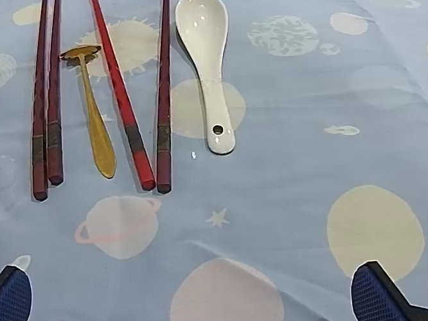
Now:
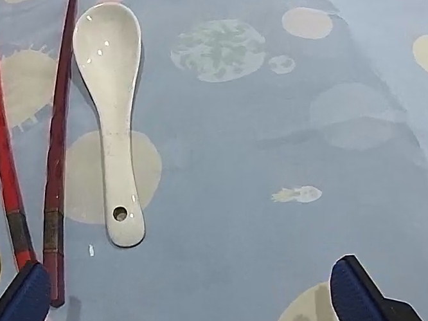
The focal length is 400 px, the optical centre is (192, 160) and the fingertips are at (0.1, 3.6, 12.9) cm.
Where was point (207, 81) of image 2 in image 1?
[275, 55]
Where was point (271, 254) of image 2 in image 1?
[325, 166]
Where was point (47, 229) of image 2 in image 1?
[160, 137]
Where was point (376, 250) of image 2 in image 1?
[398, 173]
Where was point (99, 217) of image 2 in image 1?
[199, 134]
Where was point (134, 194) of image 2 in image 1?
[228, 119]
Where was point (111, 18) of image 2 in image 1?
[204, 2]
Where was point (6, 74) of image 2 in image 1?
[114, 36]
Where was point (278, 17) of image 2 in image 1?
[327, 18]
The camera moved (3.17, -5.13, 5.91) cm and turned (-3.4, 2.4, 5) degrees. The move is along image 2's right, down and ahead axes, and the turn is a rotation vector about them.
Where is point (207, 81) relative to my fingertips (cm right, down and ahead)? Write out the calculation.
In image 1: (275, 55)
Lens distortion: too large to triangulate
Depth ≈ 20.0 cm
Right of the camera = (x - centre x) · depth / focal length = (207 - 192) · 20.0 / 400 = 0.8 cm
Down from the camera = (y - centre y) · depth / focal length = (81 - 160) · 20.0 / 400 = -4.0 cm
From the fingertips = (right, down, depth) - fingertips = (0.8, -4.0, 20.0) - (0.1, 3.6, 12.9) = (0.7, -7.6, 7.1) cm
Between the fingers? no
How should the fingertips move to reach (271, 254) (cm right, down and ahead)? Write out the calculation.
In image 1: (325, 166)
Lens distortion: small
Without the rotation = (325, 166) rotated by (3.4, -2.4, -5) degrees = (306, 132)
Parallax in y = 132 - 254 = -122 px
Pixels from centre = 132 - 160 = -28 px
Depth = (focal length · move down - pixels from centre · move ahead) / parallax = (400 · (-5.13) - (-28) · 5.91) / (-122) = (-2052 - (-165.48)) / (-122) = -1886.52 / (-122) = 15.5 cm
Right of the camera ≈ 3.1 cm
Down from the camera ≈ 3.8 cm
From the fingertips = (right, down, depth) - fingertips = (3.1, 3.8, 15.5) - (0.1, 3.6, 12.9) = (3.0, 0.2, 2.6) cm
Between the fingers? no
